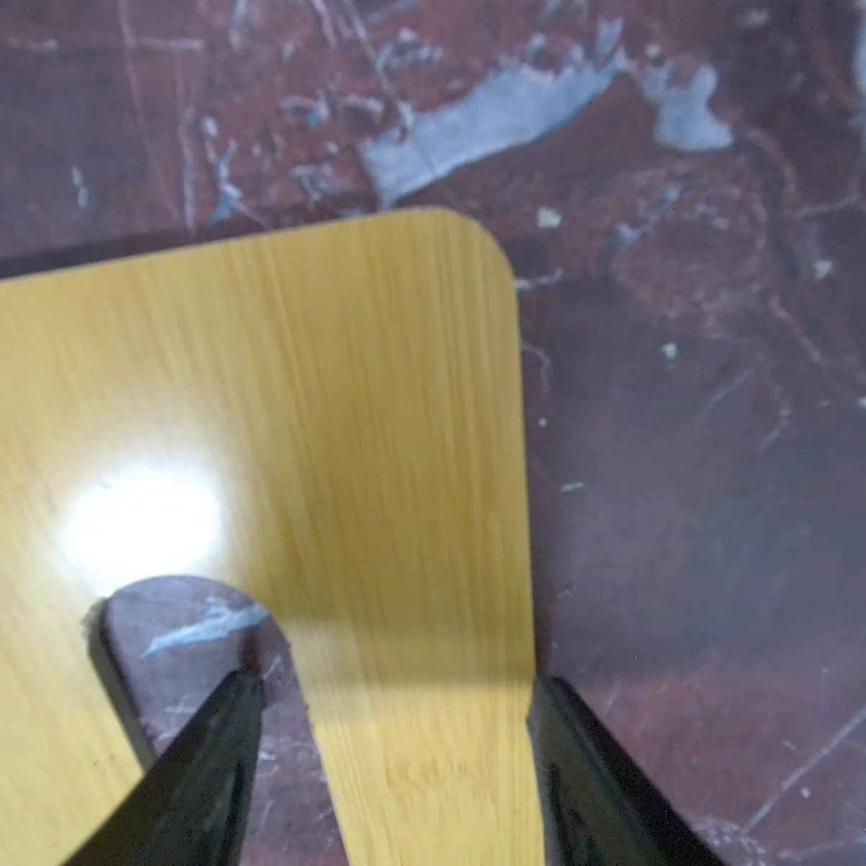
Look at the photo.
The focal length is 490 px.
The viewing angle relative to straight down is 23°.
